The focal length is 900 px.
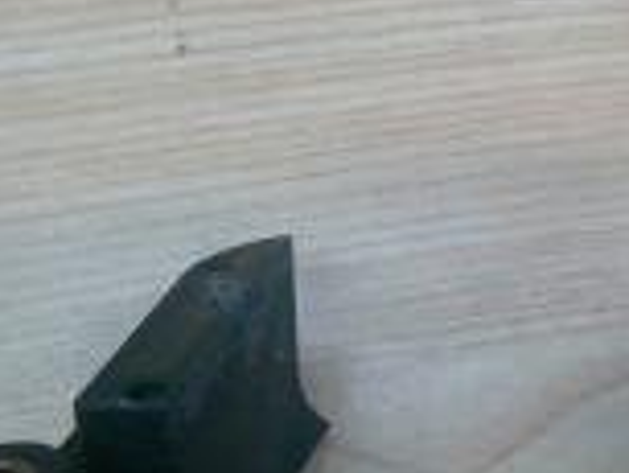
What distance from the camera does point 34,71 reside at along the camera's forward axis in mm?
138

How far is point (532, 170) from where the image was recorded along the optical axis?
120 millimetres

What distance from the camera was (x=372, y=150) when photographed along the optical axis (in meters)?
0.12

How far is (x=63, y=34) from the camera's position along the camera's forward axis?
141 millimetres

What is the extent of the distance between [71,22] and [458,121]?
60 millimetres

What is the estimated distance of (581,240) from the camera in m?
0.11

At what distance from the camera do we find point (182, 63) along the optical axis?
0.14 metres

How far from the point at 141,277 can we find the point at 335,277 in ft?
0.08

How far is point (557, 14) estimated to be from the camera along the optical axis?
5.23 inches

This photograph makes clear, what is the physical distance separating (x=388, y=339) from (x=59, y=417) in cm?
4.0

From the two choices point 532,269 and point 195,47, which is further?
point 195,47

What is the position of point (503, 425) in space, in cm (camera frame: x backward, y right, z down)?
(-10.4, 2.3, 2.3)

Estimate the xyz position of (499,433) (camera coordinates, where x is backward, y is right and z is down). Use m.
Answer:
(-0.103, 0.022, 0.023)

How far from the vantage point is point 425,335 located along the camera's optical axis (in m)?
0.11

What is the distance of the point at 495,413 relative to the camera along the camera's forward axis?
0.10 m

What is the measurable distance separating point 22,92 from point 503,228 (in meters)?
0.07

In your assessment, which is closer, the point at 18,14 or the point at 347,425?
the point at 347,425

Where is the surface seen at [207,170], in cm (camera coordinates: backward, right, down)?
(-12.7, -1.4, -0.9)

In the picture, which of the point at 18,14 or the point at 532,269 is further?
the point at 18,14

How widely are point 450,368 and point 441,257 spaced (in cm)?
1.5
